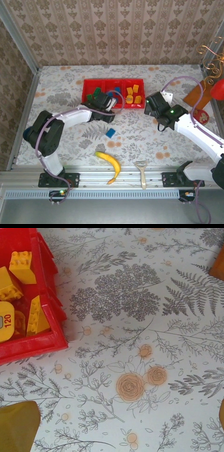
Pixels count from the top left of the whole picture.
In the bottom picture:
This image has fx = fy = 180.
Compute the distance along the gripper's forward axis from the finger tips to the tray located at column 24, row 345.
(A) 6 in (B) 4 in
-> A
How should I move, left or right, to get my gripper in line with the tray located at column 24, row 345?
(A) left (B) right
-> A
